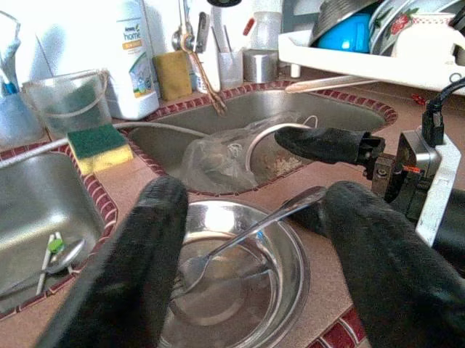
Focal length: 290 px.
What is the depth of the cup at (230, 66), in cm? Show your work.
Real size ~ 7.5 cm
Edge pixels: (229, 52), (233, 87)
Size in pixels = sqrt((233 - 229)**2 + (87 - 52)**2) = 35 px
Distance = focal length * real size / size in pixels = 290 * 7.5 / 35 = 62.1 cm
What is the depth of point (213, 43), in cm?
58.6
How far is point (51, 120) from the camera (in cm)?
43.6
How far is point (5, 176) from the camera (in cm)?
43.8
